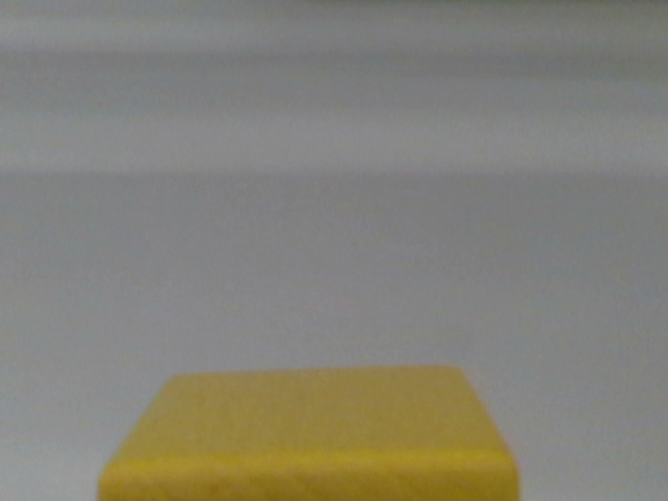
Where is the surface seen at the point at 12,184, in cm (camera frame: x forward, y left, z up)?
(39.0, 12.7, 2.6)

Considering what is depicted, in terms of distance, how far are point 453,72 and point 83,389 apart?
19.4 centimetres

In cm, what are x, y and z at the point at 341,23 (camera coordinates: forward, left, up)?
(38.4, -0.3, 8.9)

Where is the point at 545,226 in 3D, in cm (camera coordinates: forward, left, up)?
(39.7, -8.4, 1.0)

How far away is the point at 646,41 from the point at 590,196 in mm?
64

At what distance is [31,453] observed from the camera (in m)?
0.402

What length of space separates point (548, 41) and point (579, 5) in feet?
0.059

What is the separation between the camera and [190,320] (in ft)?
1.305

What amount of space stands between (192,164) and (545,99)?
0.142 m

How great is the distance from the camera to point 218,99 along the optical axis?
38.7 cm

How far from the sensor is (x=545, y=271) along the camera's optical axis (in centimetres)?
39.9

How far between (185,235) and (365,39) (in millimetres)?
105

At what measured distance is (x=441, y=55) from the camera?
0.387m

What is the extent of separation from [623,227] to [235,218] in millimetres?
155

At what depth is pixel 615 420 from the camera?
1.335 ft

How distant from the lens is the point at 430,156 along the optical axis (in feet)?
1.287

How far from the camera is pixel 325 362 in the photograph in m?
0.402

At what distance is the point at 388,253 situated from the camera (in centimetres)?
39.7
